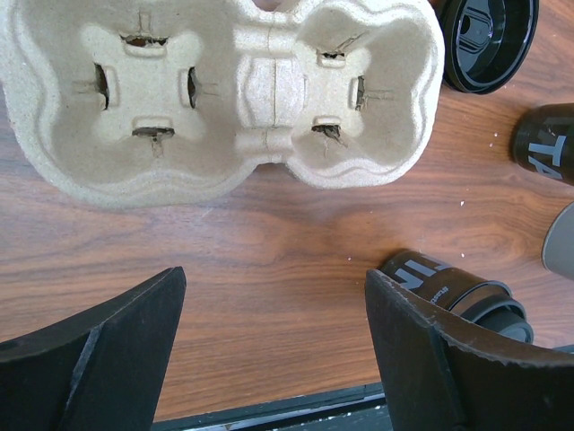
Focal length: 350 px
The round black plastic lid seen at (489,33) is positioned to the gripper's right.
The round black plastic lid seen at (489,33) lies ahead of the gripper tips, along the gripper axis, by 21.2 cm.
